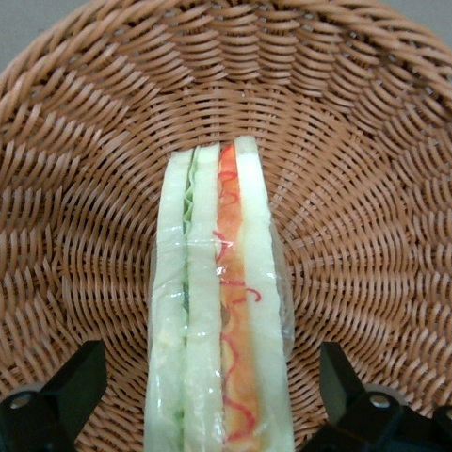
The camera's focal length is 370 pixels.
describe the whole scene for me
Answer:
a sandwich in clear plastic wrap lies in a round woven brown basket, with white bread layers, something green and an orange filling with red squiggles showing. two black gripper fingers reach in from the bottom corners, and a bit of grey surface shows past the basket's rim.
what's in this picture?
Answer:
a plastic-wrapped sandwich sitting in a brown wicker basket, with black gripper fingers on either side.
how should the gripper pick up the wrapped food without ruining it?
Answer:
squeeze it gently from both sides, since the soft bread could get crushed.
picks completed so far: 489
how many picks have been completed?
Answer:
489 picks
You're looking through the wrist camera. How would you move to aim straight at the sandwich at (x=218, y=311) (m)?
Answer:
0.003 meters right / 0.029 meters up.
